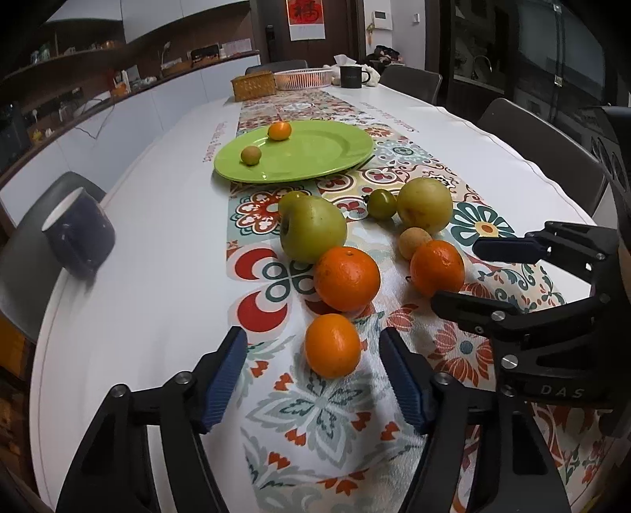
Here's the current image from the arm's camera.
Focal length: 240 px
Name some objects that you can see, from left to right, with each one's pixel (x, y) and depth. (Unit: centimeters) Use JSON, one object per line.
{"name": "small brown round fruit", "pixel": [251, 155], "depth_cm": 28.0}
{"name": "brown wicker basket", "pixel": [252, 86], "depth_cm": 67.2}
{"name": "gray chair", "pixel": [275, 67], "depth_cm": 99.4}
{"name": "orange fruit", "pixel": [281, 130], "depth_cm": 32.4}
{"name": "green apple", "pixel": [313, 225], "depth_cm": 15.0}
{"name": "green plate", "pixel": [314, 148], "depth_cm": 31.3}
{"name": "orange fruit", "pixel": [333, 349], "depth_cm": 11.4}
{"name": "orange fruit", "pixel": [346, 279], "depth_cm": 13.3}
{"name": "black mug", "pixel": [350, 75], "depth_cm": 68.9}
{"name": "small green fruit", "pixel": [381, 204], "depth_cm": 19.4}
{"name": "small brown round fruit", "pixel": [411, 238], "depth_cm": 16.4}
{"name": "gray chair", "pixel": [424, 85], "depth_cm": 60.4}
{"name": "green apple", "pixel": [426, 203], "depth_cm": 16.5}
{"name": "orange fruit", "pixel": [435, 265], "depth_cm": 13.3}

